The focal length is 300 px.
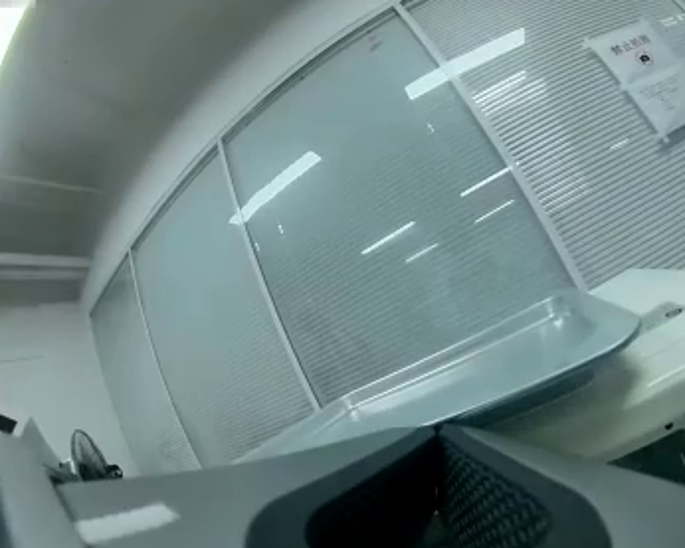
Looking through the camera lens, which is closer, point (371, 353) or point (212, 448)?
point (371, 353)

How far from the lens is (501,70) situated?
830 millimetres

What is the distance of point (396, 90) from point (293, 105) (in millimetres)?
502

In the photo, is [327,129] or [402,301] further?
[327,129]

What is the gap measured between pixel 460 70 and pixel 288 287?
3.521 ft

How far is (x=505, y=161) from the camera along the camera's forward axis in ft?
2.69

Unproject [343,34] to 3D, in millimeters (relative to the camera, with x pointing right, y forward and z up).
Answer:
(-63, 1175, 1069)

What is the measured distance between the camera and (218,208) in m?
1.51

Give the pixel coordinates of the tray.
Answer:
(476, 363)

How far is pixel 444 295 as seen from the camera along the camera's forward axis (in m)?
0.92

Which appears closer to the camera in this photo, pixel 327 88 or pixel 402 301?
pixel 402 301

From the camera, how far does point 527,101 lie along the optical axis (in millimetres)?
783

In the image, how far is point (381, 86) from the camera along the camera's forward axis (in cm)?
108.0

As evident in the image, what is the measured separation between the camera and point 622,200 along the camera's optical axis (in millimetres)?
622

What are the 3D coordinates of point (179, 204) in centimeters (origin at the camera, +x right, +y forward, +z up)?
(-94.0, 170.0, 38.3)

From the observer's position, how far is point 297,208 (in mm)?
1249

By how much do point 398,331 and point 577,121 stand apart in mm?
937

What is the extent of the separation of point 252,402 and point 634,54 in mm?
2114
